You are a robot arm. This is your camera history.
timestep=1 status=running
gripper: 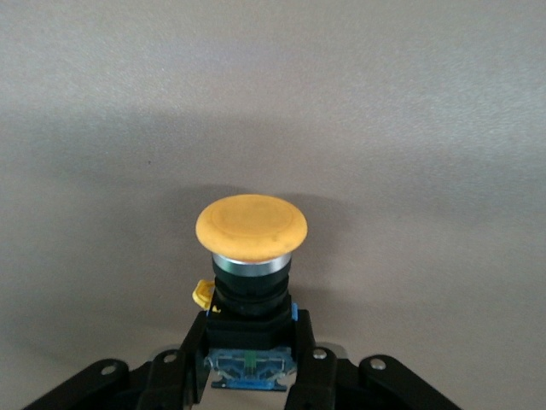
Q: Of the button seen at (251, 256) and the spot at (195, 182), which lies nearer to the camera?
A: the button seen at (251, 256)
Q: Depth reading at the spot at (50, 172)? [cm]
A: ~16.9cm
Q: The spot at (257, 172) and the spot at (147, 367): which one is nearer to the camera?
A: the spot at (147, 367)
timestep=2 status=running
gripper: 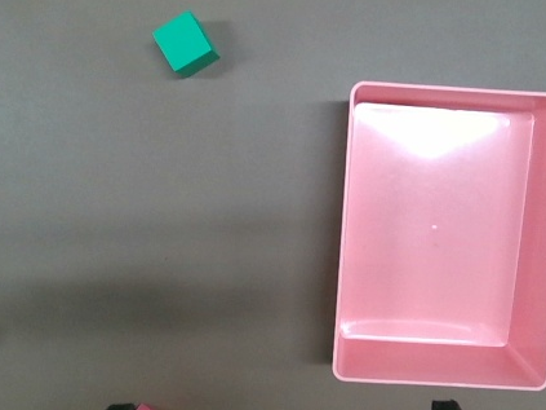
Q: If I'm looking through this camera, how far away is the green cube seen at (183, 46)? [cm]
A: ~56.3cm
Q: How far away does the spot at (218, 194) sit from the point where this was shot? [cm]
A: ~63.1cm
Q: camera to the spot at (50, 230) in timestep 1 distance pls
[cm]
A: ~17.7cm
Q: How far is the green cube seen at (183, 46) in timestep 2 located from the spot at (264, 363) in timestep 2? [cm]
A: ~40.2cm
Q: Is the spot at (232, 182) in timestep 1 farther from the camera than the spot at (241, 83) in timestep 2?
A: no
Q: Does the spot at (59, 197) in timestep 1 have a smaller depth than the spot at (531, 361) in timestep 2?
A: yes
